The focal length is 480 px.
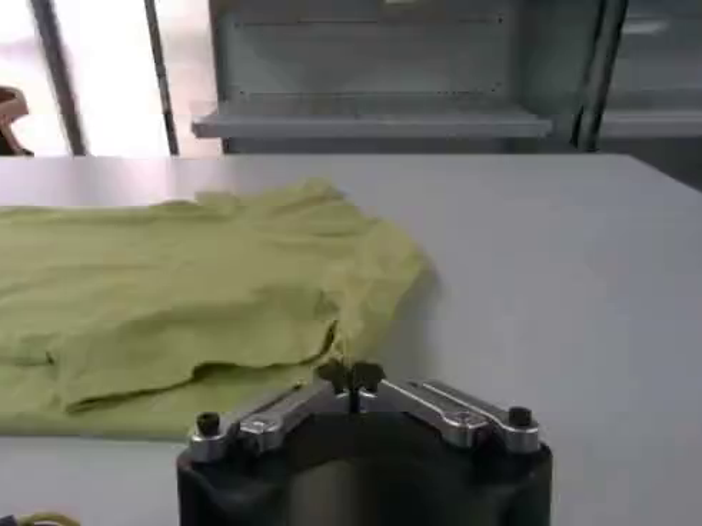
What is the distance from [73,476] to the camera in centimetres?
20.7

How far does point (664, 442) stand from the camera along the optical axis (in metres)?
0.23

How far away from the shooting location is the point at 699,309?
328mm

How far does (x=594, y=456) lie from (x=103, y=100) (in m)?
2.00

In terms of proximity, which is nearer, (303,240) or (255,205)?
(303,240)

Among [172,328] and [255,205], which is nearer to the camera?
[172,328]

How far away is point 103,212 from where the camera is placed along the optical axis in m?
0.47

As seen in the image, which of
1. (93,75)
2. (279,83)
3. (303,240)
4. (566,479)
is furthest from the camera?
(93,75)

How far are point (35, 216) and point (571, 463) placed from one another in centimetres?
50.8

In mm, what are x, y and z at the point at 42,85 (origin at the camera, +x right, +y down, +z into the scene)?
(-1183, -681, 1773)

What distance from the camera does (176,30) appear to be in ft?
5.33

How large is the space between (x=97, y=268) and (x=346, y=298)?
0.694 ft

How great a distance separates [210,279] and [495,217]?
0.920 ft

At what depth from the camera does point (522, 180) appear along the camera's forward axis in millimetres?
573

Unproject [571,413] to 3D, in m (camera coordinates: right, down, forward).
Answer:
(0.112, 0.077, 0.242)

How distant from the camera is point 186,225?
0.46m

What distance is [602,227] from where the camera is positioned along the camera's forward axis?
45.0 cm

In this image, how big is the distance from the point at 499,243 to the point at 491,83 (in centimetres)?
121.7

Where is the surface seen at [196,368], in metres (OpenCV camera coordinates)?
(-0.090, 0.061, 0.271)

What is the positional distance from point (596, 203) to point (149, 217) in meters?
0.46

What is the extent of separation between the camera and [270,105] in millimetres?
1360

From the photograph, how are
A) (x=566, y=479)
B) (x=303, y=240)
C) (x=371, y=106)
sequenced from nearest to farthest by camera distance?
(x=566, y=479) < (x=303, y=240) < (x=371, y=106)

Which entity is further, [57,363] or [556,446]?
[57,363]
